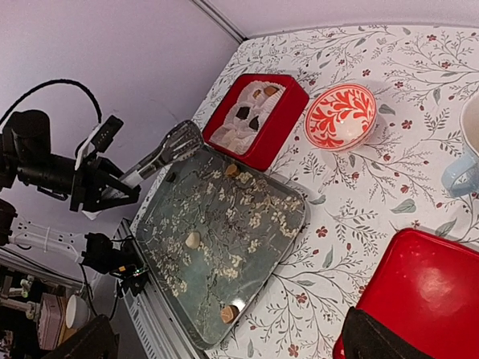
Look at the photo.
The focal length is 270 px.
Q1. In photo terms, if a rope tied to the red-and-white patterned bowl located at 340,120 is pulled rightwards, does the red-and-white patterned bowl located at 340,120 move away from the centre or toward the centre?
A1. away from the centre

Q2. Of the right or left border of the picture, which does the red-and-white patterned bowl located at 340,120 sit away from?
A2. left

